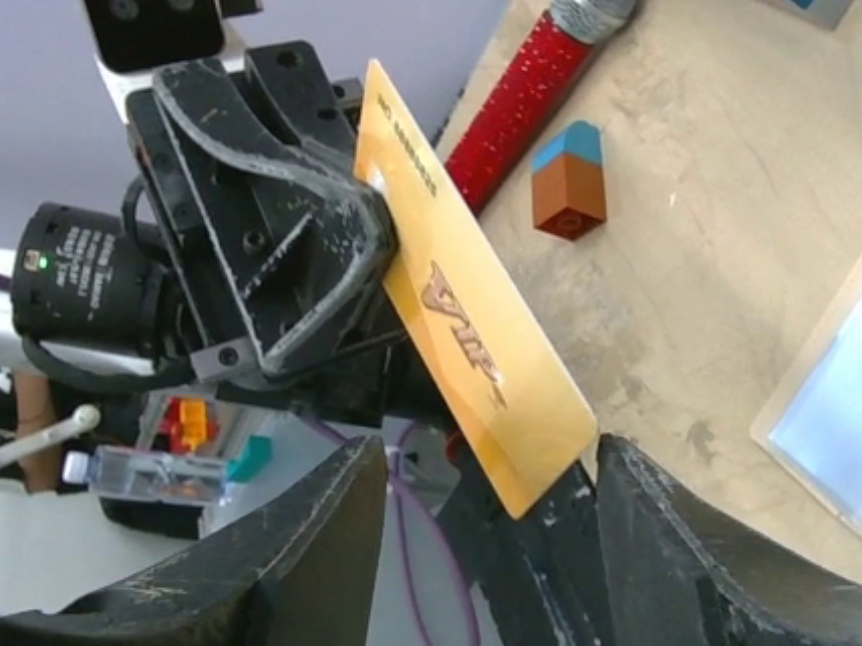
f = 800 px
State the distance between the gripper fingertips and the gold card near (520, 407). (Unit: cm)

Approximately 1.2cm

